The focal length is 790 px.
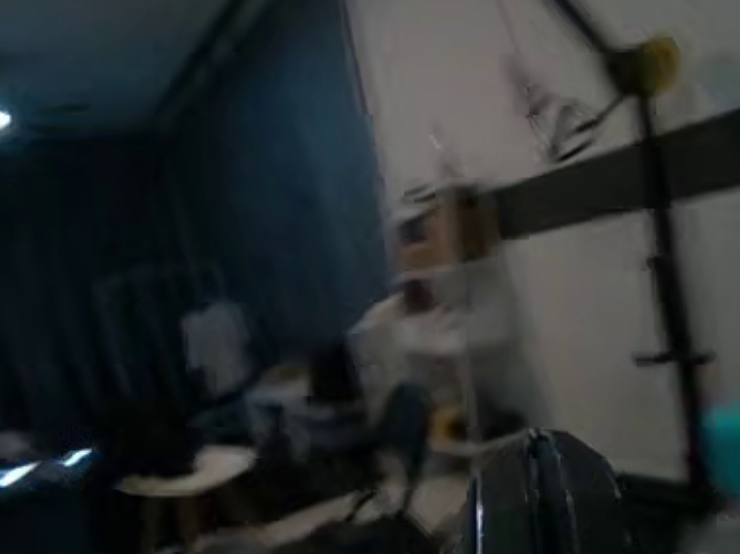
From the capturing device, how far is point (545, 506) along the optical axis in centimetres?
8.3

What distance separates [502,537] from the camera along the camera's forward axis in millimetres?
81

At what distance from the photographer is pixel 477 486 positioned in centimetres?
9.2

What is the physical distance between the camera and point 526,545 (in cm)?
7.9
